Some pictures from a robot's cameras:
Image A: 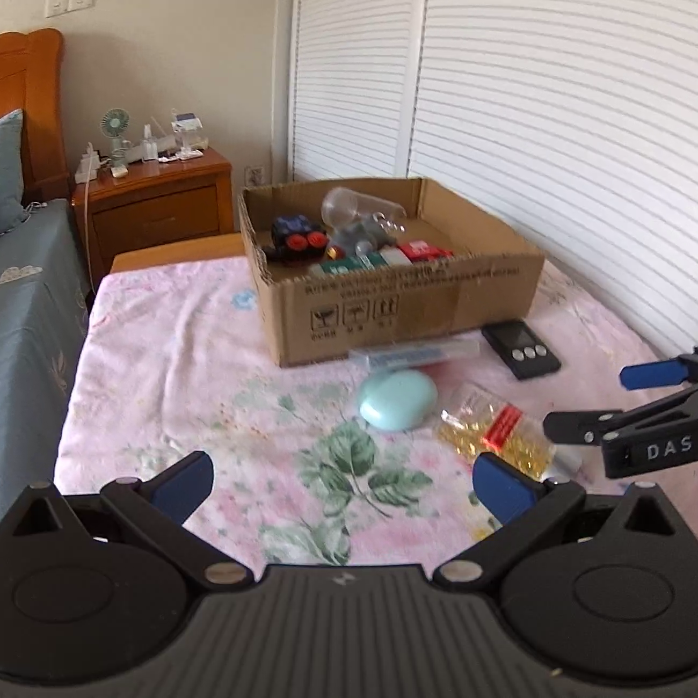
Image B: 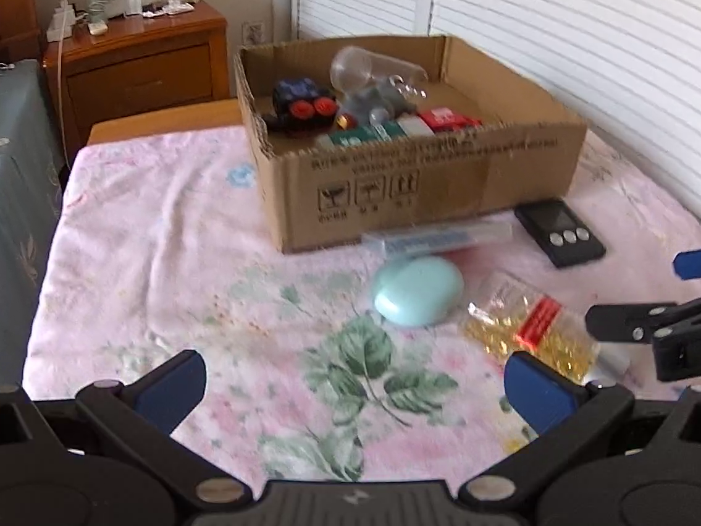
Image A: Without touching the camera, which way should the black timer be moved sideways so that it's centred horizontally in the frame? left
